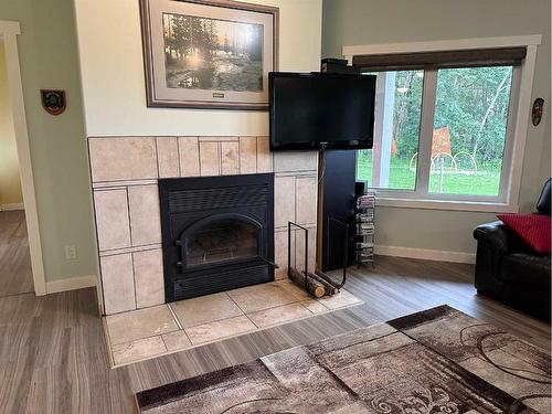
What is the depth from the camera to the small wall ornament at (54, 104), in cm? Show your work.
Edge pixels: (41, 102), (66, 102)
True size parallel to the image plane ≈ 19.4 cm
Apparent size = 66 - 41 = 25 px
Focal length ≈ 380 px
Depth = focal length · true size / apparent size = 380 · 19.4 / 25 = 294.9 cm
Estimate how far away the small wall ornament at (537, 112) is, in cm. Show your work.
Edge pixels: (539, 97), (534, 126)
True size parallel to the image plane ≈ 26.4 cm
Apparent size = √((539 - 534)² + (126 - 97)²) = 29 px
Depth = focal length · true size / apparent size = 380 · 26.4 / 29 = 345.9 cm
